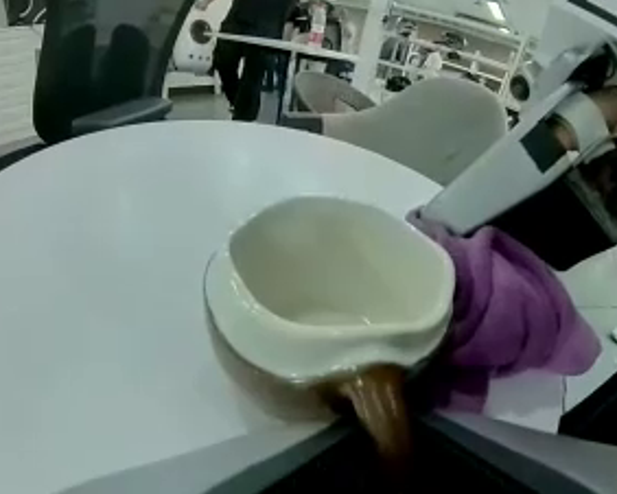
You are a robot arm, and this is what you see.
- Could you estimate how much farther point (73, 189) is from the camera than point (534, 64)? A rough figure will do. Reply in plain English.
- Along the optical axis, point (73, 189) is offset behind point (534, 64) by 11 cm.
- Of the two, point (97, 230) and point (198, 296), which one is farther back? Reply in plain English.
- Ranking point (97, 230) and point (198, 296) by depth, the farther comes out as point (97, 230).
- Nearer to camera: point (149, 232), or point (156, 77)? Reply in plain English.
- Looking at point (149, 232) and point (156, 77), the camera sits closer to point (149, 232).
